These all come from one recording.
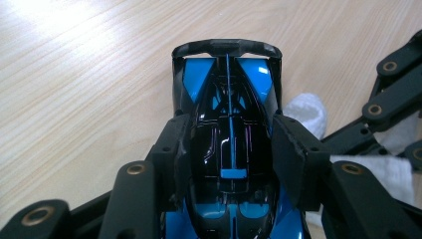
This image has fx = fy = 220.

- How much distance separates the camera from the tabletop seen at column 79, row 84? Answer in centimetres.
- ~16.1 centimetres
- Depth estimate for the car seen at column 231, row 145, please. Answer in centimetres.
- ~10.0 centimetres
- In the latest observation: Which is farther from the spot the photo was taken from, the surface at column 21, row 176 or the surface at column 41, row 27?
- the surface at column 41, row 27
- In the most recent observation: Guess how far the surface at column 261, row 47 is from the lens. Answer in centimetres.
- ~13.7 centimetres
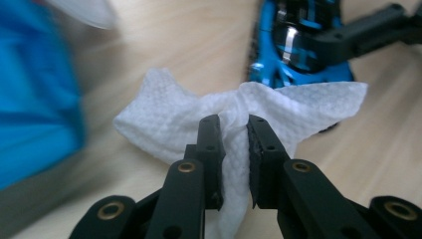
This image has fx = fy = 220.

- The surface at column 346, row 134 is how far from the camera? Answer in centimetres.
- ~14.5 centimetres
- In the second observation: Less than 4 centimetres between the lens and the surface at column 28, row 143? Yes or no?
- no
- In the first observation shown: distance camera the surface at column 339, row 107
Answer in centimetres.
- ~15.6 centimetres
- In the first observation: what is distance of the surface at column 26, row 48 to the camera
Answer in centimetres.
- ~17.9 centimetres
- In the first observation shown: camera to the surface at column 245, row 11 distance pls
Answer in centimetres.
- ~21.0 centimetres
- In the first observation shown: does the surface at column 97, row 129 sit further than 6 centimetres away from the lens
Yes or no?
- yes
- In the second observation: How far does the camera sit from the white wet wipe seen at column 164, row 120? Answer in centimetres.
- ~9.3 centimetres
